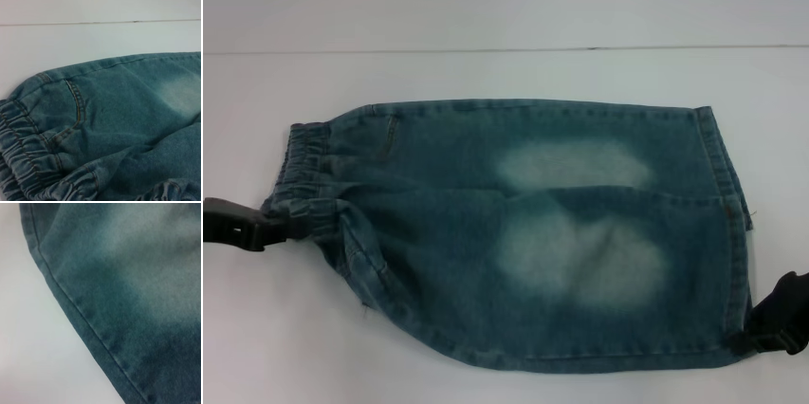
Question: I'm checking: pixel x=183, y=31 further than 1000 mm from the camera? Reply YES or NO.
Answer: NO

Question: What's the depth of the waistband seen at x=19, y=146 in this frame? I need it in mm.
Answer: 228 mm

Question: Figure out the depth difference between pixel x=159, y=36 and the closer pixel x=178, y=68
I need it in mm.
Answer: 72 mm

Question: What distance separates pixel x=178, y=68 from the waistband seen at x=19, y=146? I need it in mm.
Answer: 327 mm

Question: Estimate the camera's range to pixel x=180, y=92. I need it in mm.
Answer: 406 mm

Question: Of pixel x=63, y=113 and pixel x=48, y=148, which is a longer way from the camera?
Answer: pixel x=63, y=113

